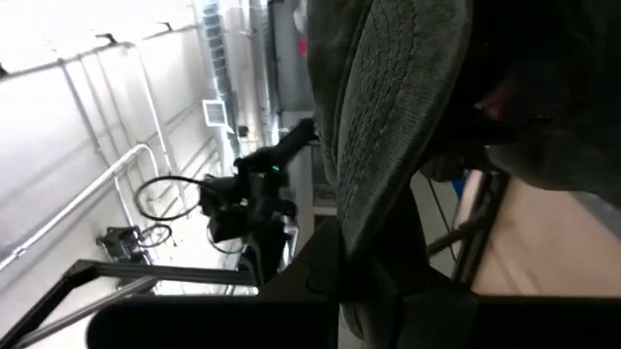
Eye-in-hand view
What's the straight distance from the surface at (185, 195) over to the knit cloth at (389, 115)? 150.0 inches.
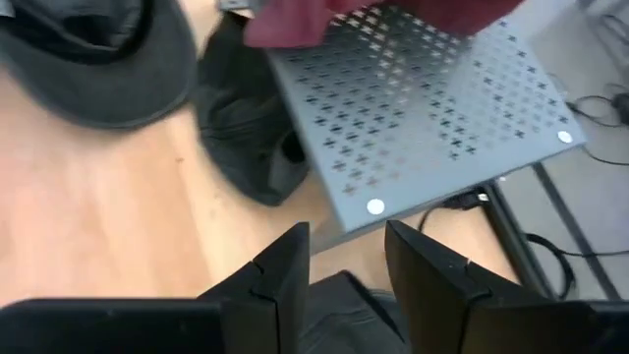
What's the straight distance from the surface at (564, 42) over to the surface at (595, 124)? 22.1 inches.
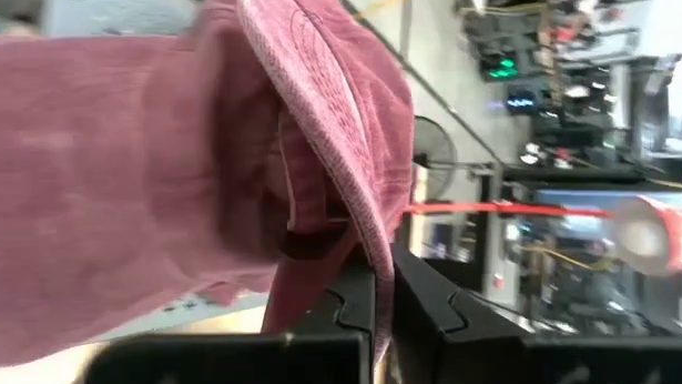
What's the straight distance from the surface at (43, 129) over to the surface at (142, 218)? 2.0 inches.
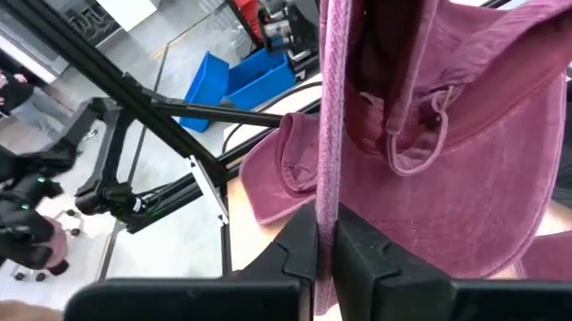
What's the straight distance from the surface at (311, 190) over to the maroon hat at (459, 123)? 14.6 inches.
